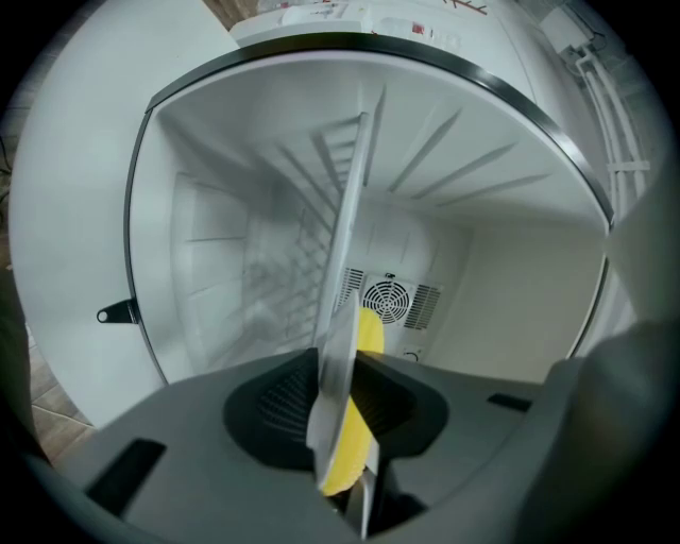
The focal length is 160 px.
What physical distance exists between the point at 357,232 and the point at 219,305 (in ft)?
0.811

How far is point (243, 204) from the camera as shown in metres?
0.210

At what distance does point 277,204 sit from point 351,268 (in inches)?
6.78

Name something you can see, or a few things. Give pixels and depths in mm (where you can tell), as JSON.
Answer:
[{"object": "corn", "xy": [367, 335]}, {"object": "plate", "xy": [337, 385]}, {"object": "round fan vent", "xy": [388, 301], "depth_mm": 267}]

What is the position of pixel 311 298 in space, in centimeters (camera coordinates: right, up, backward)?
(-5.2, -4.8, -29.6)

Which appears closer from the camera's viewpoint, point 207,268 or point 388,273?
point 207,268

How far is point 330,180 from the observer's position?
213mm

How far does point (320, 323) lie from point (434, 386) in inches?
3.26

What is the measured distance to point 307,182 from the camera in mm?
239

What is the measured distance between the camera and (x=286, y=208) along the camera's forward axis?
26.1 cm

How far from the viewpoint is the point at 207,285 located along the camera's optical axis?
0.581 feet

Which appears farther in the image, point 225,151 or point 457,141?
point 225,151

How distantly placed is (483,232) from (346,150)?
0.824 ft

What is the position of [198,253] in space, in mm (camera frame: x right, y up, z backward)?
(-167, 23, -153)

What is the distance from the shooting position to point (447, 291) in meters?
0.262

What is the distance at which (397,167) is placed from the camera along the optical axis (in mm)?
135

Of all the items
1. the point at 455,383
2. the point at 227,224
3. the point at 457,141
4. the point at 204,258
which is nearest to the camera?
the point at 455,383

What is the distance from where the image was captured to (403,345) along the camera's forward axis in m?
0.297
